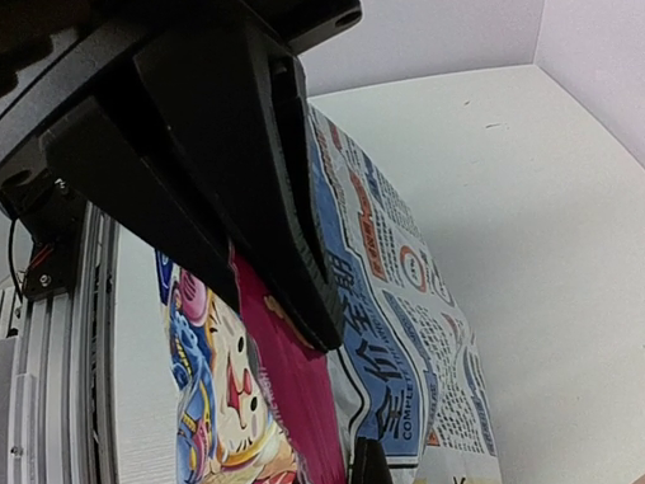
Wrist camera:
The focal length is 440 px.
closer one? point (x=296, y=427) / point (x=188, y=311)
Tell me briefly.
Going with point (x=296, y=427).
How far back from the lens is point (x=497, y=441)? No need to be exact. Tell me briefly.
Depth: 31 cm.
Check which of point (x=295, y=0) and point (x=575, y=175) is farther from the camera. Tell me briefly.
Point (x=575, y=175) is the farther one.
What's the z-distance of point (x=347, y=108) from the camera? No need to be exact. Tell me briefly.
Estimated at 62 cm.
